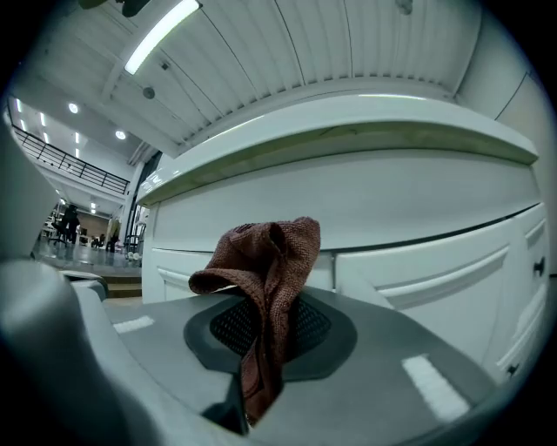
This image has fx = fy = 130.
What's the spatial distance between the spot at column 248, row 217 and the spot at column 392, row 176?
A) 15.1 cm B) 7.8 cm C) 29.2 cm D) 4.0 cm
A) 15.1 cm
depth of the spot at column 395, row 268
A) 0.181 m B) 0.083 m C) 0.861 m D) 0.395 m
B) 0.083 m
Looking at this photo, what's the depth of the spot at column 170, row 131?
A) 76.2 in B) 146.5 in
A) 76.2 in
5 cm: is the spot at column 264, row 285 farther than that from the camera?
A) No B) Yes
B) Yes
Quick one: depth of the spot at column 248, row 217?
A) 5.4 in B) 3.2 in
A) 5.4 in
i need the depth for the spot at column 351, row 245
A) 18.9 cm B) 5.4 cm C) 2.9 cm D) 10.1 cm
D) 10.1 cm
